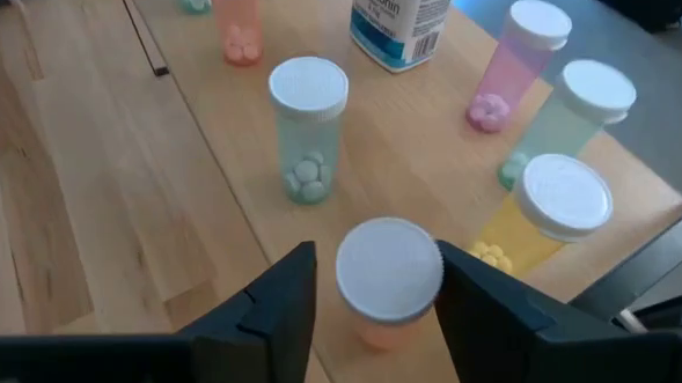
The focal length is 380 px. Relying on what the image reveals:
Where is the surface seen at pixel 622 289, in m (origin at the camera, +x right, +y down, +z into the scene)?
(0.094, 0.033, 0.124)

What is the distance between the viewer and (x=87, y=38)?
43.6 cm

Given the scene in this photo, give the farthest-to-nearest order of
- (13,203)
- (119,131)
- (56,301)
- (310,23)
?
(119,131) → (13,203) → (56,301) → (310,23)

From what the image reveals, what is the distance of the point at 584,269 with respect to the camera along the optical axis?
0.164 meters

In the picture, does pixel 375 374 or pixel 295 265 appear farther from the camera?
pixel 375 374

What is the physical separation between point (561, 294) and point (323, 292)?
10.0 centimetres

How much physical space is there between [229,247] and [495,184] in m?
0.217

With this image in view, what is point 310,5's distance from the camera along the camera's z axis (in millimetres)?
254

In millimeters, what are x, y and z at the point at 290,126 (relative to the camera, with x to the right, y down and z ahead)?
(-17, -22, 126)

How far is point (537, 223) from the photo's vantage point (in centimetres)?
11.0

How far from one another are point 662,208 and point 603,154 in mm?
38

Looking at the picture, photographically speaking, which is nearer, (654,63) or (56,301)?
(56,301)

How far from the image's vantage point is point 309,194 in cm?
16.5

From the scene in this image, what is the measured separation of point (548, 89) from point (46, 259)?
1.252 feet

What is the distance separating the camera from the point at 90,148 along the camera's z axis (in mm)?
353

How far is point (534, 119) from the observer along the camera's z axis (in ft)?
0.524

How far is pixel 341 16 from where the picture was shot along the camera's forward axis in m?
0.250

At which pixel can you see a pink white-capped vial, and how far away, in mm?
(388,277), 89 mm

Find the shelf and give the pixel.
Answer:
[232, 214]
